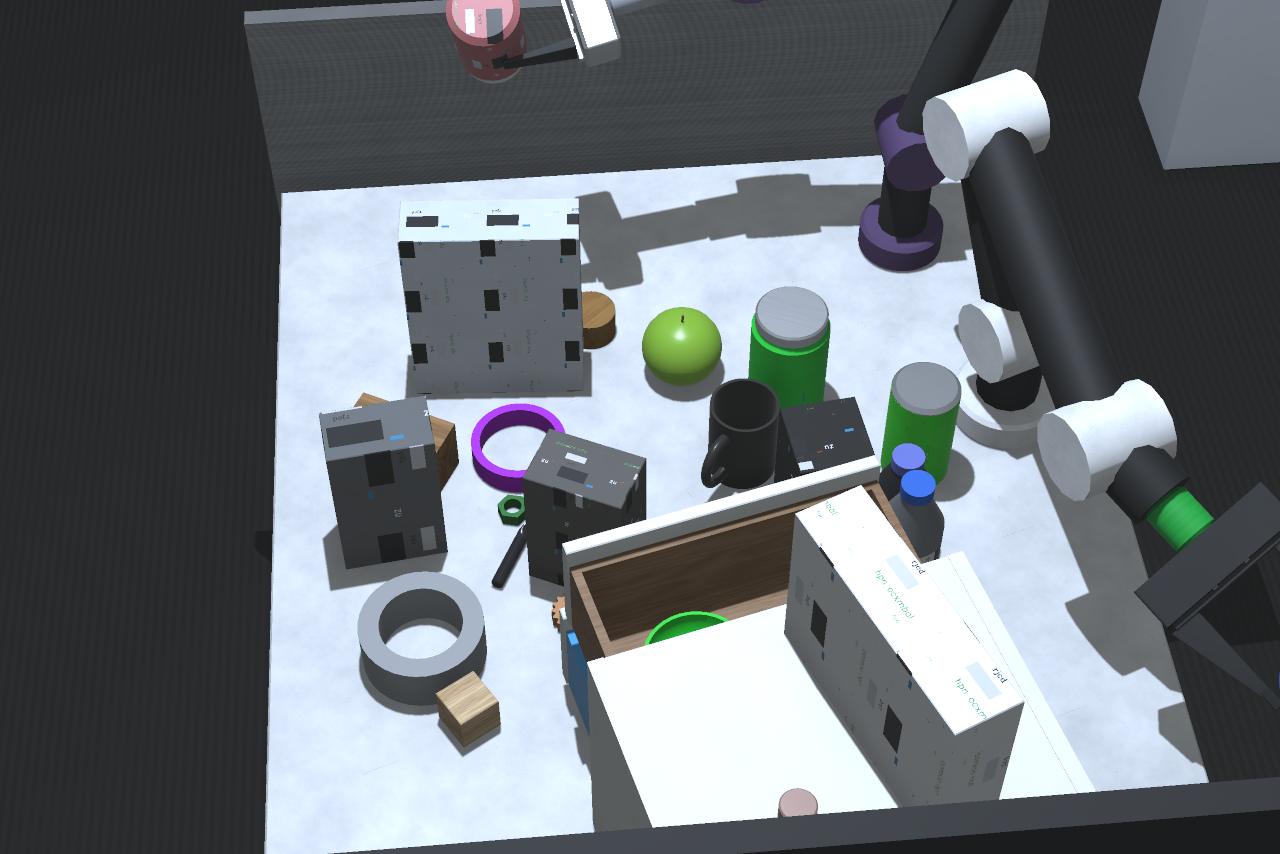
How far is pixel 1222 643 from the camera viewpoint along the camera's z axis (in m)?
1.747

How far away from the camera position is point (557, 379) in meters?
2.109

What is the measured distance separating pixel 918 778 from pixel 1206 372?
200.8 centimetres

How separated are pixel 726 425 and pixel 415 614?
34.0cm

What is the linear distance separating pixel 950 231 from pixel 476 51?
1.995 ft

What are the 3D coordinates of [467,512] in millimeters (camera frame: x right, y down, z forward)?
(-167, 83, 2027)

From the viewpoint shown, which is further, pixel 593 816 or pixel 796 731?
pixel 593 816

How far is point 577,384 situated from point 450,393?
129 millimetres

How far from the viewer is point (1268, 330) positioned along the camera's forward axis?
3.394m

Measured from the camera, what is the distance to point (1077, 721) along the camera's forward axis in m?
1.878

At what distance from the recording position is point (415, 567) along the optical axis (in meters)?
1.986

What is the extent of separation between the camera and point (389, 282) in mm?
2220

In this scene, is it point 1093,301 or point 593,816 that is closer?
point 593,816

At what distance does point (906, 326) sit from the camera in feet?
7.152

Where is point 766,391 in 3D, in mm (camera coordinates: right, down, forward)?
(121, -34, 2016)

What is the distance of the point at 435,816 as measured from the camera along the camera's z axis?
181.8cm

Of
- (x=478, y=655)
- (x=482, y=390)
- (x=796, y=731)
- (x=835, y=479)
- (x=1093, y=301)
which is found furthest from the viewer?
(x=1093, y=301)
